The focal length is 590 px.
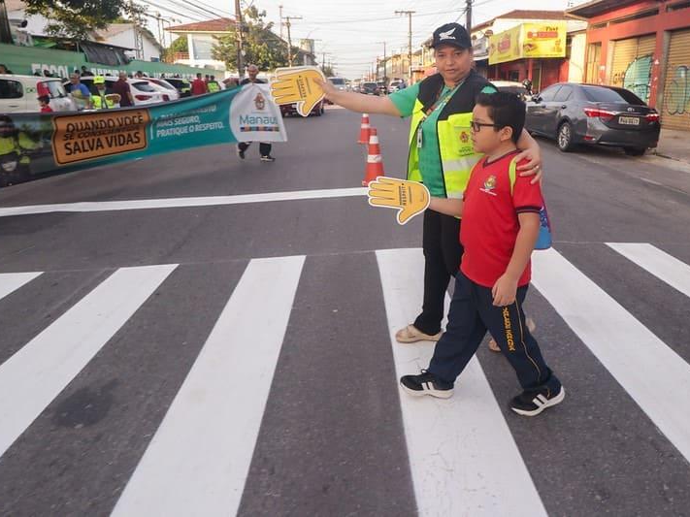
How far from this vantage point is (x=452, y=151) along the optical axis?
9.92 ft

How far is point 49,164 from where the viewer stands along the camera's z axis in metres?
8.42

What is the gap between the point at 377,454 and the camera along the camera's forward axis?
106 inches

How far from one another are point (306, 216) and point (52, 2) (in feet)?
65.3

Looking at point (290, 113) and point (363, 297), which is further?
point (290, 113)

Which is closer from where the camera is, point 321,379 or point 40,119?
point 321,379

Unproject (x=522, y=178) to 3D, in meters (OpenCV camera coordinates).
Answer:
(0.74, -0.33, 2.43)

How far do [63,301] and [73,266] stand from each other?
0.94 m

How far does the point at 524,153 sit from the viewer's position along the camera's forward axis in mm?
2500

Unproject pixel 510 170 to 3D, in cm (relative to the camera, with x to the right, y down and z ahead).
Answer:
(70, -37, 246)

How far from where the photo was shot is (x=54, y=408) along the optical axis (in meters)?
3.14

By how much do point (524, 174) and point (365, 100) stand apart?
1.37 meters

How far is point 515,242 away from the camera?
2532 mm

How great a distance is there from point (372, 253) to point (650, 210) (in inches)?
164

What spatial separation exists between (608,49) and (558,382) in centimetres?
2280

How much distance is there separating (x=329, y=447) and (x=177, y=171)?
347 inches

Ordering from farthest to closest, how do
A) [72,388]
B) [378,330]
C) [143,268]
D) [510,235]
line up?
[143,268]
[378,330]
[72,388]
[510,235]

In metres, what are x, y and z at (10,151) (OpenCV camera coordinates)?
(-4.40, -1.40, 7.82)

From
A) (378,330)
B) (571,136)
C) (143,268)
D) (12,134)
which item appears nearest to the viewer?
(378,330)

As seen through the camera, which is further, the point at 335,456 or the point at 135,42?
the point at 135,42

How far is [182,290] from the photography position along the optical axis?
481cm

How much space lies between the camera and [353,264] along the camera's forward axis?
17.6 ft

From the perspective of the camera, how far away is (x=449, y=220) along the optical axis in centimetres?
322
